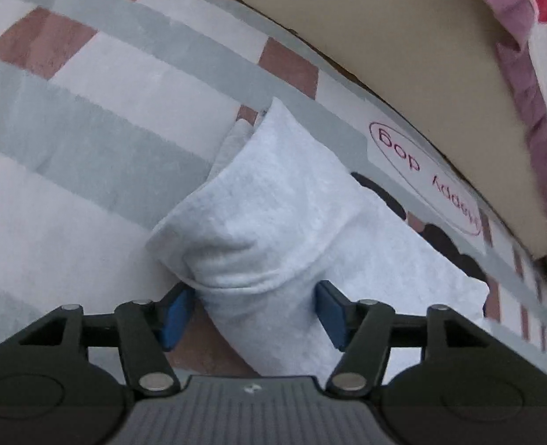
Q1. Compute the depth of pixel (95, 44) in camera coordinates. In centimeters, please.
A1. About 17.8 centimeters

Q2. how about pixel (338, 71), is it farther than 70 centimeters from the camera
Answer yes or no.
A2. No

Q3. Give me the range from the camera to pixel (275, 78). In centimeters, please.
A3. About 27.0 centimeters

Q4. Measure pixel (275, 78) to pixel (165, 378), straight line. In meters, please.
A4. About 0.265 meters

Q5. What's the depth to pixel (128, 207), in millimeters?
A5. About 154 millimeters

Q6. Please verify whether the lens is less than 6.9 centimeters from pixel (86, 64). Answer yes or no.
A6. No

